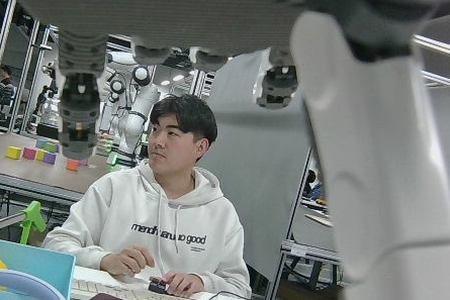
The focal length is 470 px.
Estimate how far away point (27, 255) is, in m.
0.889
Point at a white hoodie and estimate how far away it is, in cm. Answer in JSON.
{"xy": [192, 232], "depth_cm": 144.7}
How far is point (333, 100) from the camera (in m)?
0.074
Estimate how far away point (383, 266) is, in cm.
6.8
